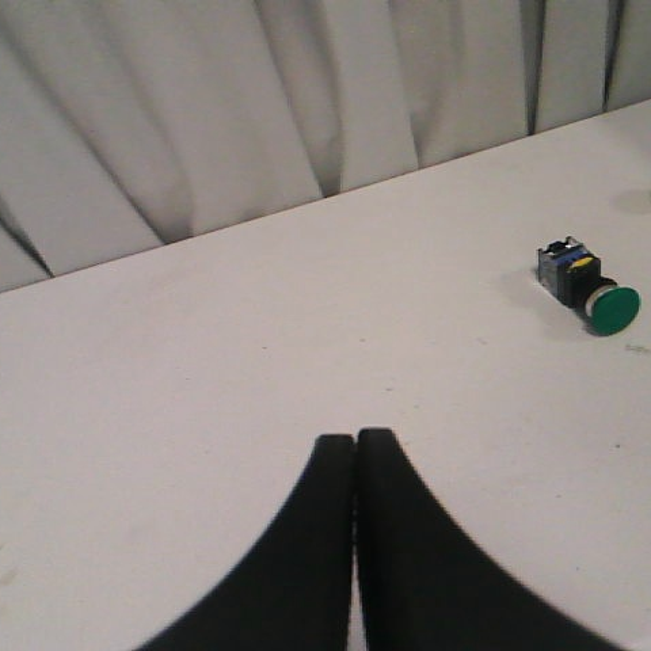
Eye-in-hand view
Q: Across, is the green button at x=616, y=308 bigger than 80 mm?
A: no
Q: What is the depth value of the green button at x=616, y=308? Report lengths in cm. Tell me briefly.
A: The distance between the lens and the green button at x=616, y=308 is 45 cm.
